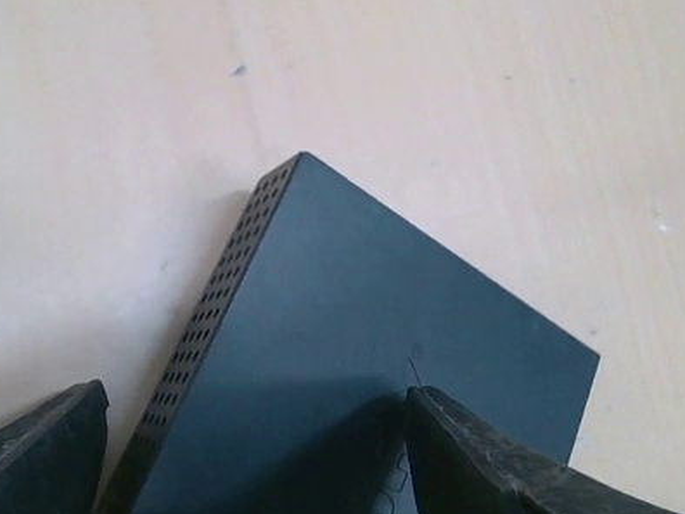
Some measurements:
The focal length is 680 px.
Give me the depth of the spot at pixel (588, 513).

8 cm

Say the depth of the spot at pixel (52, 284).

14 cm

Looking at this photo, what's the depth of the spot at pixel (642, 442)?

22 cm

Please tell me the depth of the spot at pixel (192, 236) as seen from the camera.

16 cm

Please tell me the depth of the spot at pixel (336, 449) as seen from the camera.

14 cm

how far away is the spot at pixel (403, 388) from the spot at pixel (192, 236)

6 cm

